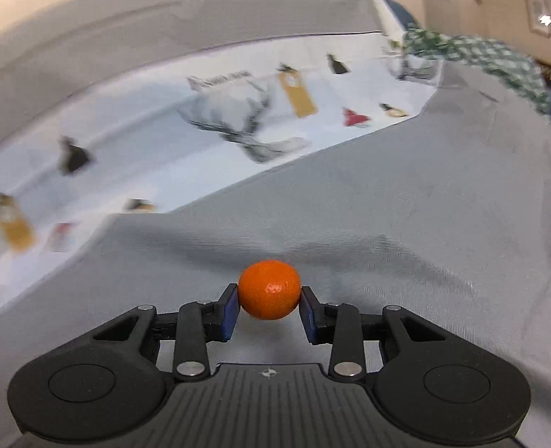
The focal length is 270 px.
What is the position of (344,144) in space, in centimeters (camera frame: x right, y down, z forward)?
(12.5, -14.4, 45.8)

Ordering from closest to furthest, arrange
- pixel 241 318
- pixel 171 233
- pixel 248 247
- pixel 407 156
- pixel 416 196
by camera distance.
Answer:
pixel 241 318
pixel 248 247
pixel 171 233
pixel 416 196
pixel 407 156

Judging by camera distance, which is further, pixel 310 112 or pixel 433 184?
pixel 310 112

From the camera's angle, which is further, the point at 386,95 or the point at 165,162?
the point at 386,95

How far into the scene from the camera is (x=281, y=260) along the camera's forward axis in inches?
8.61

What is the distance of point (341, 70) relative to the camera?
57.0cm

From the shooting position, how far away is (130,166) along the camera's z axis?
1.291ft

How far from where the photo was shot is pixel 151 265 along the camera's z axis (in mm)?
247

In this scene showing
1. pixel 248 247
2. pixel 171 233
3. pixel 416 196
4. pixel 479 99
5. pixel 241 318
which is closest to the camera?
pixel 241 318

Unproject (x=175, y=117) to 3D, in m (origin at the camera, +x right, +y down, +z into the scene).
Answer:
(-0.169, -0.182, 0.408)

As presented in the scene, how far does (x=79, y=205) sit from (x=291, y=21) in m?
0.58

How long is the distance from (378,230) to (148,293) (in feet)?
0.75

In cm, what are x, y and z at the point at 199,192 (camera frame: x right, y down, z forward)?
(-11.0, -4.6, 37.6)

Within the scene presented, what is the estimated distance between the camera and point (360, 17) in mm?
589

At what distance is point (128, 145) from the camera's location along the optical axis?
38.1cm

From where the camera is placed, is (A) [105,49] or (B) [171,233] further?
(A) [105,49]

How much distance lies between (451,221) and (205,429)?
0.29m

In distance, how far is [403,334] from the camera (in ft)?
0.23

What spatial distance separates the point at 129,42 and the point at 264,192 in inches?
14.11

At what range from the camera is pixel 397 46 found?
67.7 centimetres

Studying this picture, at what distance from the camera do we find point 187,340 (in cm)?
6.9

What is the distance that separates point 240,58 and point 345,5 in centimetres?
42.1

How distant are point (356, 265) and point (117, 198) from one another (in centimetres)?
37.5
